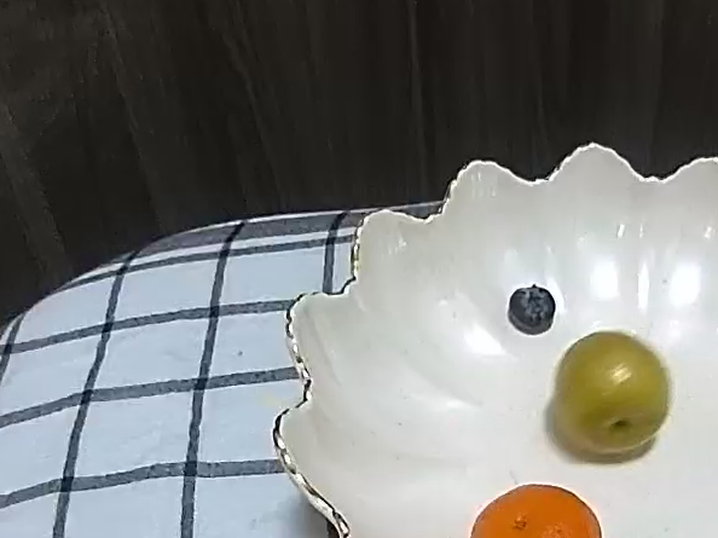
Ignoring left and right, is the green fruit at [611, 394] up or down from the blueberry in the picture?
Down

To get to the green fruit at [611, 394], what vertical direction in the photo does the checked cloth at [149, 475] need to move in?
Up

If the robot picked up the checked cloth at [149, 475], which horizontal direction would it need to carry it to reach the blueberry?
Right

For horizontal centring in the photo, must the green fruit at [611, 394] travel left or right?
Left

